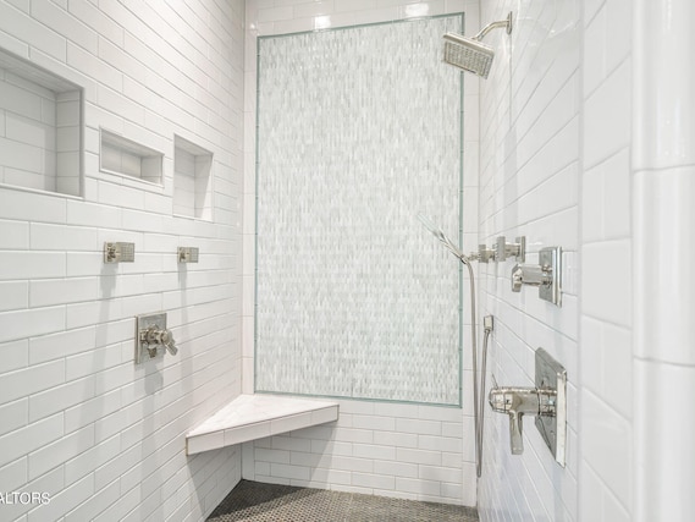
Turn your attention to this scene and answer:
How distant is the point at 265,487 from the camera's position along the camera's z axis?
91.7 inches

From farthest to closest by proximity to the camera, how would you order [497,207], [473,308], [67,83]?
[473,308] > [497,207] > [67,83]

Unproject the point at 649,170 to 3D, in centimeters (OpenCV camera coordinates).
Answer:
(29, -9, 40)

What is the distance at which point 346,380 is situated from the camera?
7.60 feet

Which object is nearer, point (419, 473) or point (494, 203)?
point (494, 203)

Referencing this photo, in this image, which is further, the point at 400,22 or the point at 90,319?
the point at 400,22

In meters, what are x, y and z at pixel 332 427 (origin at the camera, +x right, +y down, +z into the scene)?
(-0.09, 0.95, 2.33)

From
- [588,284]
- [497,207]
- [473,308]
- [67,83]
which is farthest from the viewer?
[473,308]

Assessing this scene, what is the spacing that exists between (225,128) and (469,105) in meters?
1.32

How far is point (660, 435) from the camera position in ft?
1.28

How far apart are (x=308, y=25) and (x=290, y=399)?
216cm

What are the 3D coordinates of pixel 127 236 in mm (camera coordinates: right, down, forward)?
(-799, -88, 1449)

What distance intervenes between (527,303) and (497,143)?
0.74 meters

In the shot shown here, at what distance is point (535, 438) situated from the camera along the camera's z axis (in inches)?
38.2

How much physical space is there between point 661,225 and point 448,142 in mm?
1956

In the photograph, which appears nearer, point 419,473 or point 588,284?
point 588,284

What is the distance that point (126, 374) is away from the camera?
145 cm

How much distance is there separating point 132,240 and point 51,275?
36cm

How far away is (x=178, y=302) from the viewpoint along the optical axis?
1.78 metres

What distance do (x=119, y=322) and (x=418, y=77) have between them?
1.89m

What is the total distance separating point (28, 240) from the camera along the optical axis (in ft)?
3.49

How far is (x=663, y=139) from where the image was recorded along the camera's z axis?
39 centimetres

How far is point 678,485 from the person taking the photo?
1.24ft
